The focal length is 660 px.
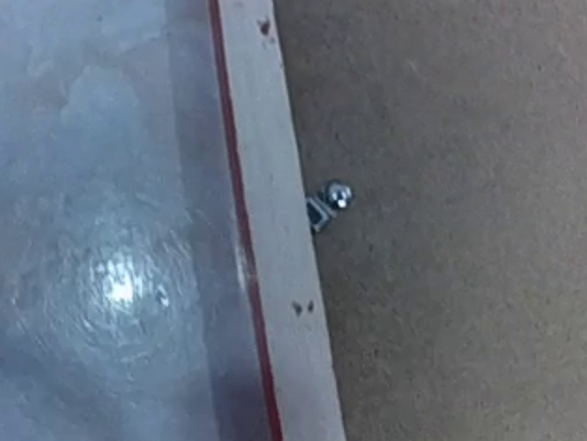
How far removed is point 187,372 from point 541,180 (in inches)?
4.58

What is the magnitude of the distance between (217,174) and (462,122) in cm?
7.3

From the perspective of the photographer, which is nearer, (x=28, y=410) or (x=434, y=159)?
(x=28, y=410)

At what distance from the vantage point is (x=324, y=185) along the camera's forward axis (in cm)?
17.8

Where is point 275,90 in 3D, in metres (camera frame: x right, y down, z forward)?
(-0.005, -0.034, 0.170)

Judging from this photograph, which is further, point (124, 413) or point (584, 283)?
point (584, 283)

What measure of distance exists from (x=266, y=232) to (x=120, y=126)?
54 mm

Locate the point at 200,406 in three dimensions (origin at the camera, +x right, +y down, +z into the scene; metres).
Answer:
(-0.024, 0.049, 0.168)

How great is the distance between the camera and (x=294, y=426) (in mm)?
155

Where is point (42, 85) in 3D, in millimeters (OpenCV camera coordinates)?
(-73, -38, 179)

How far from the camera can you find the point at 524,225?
18.6cm

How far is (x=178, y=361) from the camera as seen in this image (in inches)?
6.67

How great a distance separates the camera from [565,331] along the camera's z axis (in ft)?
0.593

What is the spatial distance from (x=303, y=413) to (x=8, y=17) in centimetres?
14.2

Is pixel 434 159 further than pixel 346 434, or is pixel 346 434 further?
pixel 434 159

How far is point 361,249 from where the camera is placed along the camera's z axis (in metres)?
0.177

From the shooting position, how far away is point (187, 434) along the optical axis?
16.6 cm

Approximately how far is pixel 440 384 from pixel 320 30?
0.106m

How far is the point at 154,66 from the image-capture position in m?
0.186

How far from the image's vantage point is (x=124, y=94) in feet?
0.598

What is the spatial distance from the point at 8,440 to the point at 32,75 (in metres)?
0.102
